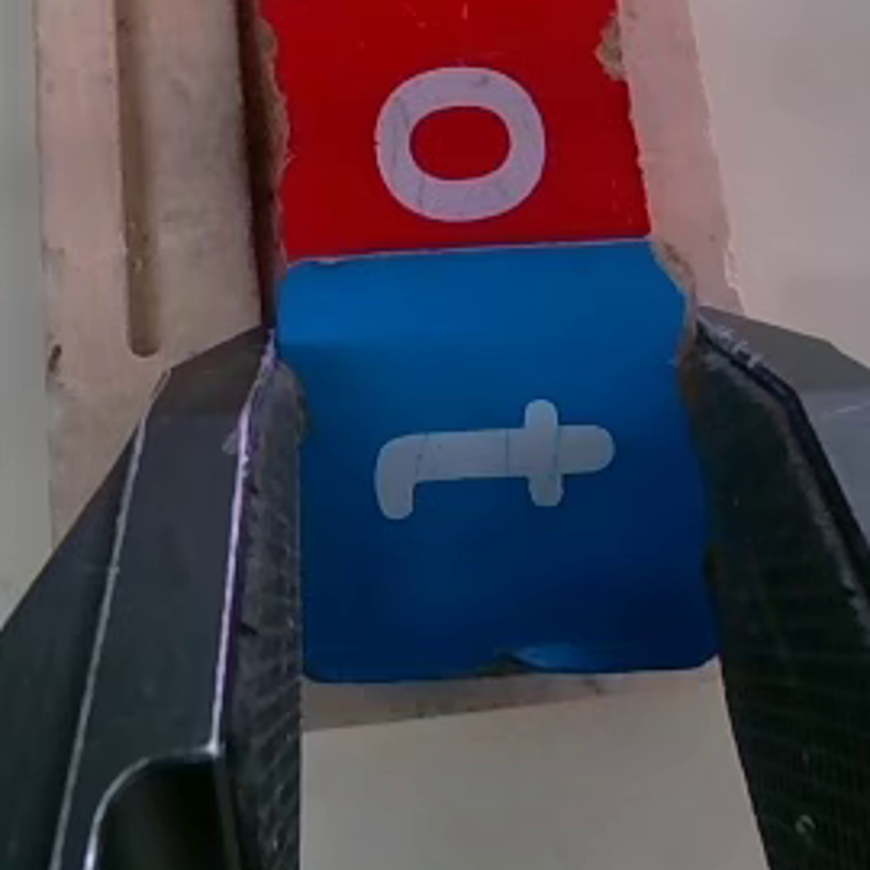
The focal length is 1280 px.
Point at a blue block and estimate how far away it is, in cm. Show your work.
Pixel: (465, 372)
Opposite edges: (477, 251), (509, 662)
Apparent span = √((509 - 477)² + (662 - 251)²) = 412 px
Physical span ≈ 3.1 cm
Depth = focal length · physical span / apparent span = 1280 · 3.1 / 412 = 9.6 cm
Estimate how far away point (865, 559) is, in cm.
6.5
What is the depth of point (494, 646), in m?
0.094
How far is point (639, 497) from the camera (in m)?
0.093
